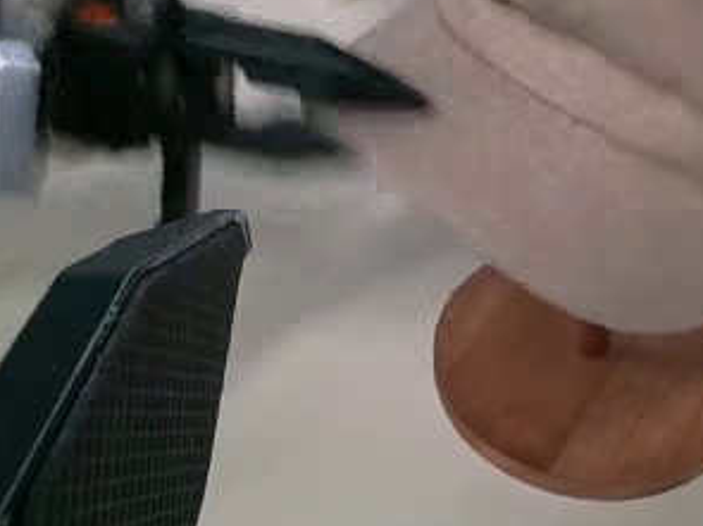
* **depth of point 575,343 (inches):** 16.7
* **range to point 277,70 (inches):** 12.3
* **point 89,63 depth (inches):** 12.3
* **point 96,377 to point 504,248 straight line (inches):** 9.5
* **point 592,134 camera depth (inches):** 10.9
* **distance camera to point 96,377 (inches):** 2.7
* **point 504,248 z-depth (inches):** 11.8
* **point 399,174 observed depth (inches):** 12.4
